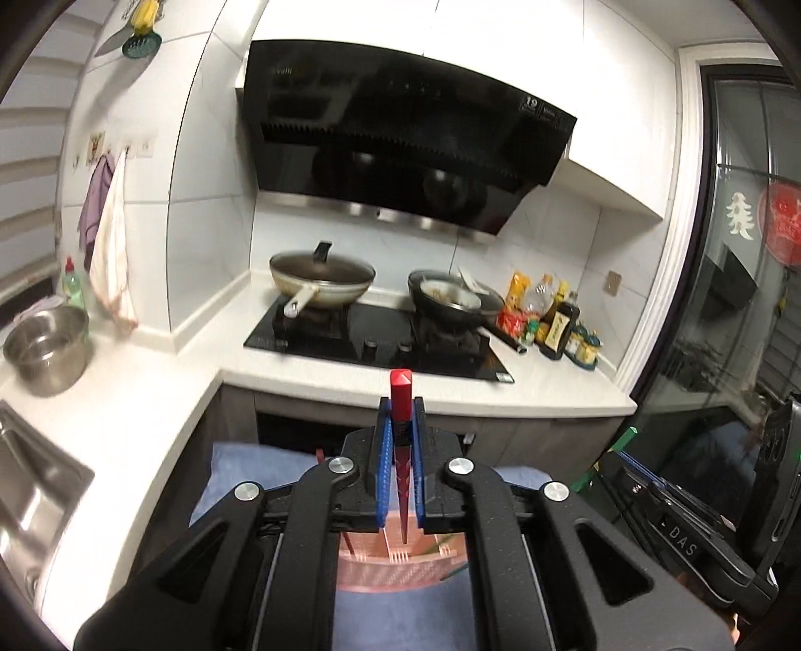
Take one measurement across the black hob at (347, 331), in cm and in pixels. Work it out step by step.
Physical span ≈ 74.5 cm
Opposite edges: (261, 319), (495, 354)
Span in the image = √((495 − 261)² + (354 − 319)²) = 237 px
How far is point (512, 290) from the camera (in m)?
1.230
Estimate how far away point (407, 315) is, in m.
1.148
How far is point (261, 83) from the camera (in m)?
0.544
